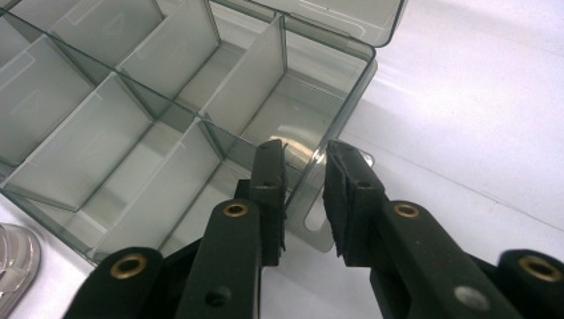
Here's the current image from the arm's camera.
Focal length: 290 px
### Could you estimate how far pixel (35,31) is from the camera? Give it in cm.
~14.4 cm.

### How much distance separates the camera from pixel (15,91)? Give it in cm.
~13.8 cm.

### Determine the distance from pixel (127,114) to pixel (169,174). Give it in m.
~0.051 m.

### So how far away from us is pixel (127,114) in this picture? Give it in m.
~0.143 m.

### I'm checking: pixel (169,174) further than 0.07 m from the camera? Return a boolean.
True

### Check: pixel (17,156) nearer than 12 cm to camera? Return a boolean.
False

